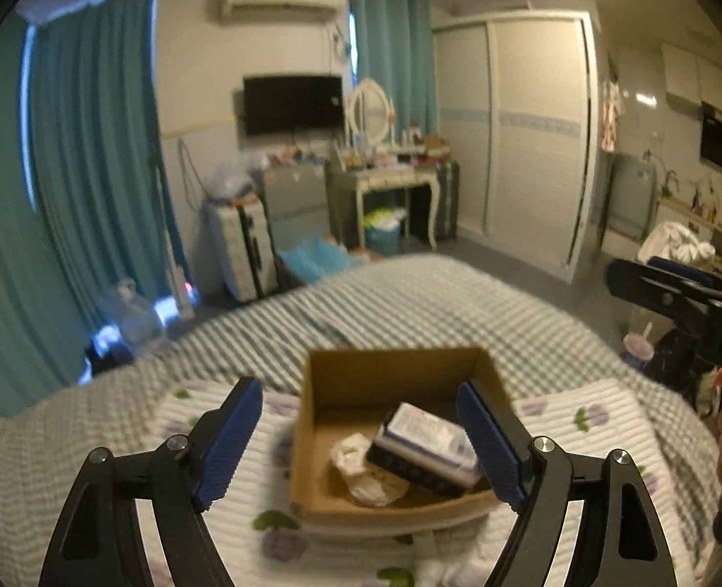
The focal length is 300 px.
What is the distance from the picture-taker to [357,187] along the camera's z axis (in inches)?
73.69

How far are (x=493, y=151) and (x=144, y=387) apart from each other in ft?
8.450

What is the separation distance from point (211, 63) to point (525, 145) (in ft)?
7.435

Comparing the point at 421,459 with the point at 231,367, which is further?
the point at 231,367

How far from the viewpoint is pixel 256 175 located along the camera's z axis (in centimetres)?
158.8

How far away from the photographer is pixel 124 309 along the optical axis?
1.206 metres

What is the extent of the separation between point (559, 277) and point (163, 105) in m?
3.014

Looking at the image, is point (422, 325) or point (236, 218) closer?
point (422, 325)

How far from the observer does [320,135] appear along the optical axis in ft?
6.446

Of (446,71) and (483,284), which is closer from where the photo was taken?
(483,284)

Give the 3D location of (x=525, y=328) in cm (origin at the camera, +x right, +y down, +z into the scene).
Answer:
(30.3, 6.2, 49.3)

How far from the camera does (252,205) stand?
1536mm

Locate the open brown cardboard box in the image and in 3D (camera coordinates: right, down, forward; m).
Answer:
(345, 380), at (-0.019, 0.105, 0.355)

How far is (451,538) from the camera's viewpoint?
23.7cm

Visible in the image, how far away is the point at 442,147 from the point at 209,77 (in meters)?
1.787

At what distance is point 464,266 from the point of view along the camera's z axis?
2.389 ft

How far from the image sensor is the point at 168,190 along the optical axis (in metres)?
1.551

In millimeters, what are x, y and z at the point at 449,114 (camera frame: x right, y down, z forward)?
(800, -1617, 2286)
